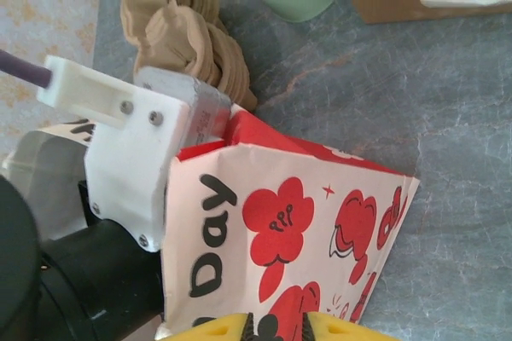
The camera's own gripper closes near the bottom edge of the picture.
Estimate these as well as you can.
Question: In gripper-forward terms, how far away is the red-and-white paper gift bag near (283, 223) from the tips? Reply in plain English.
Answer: Looks like 7.1cm.

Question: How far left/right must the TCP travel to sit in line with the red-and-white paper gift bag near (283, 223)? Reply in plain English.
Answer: Just about 0.3cm right.

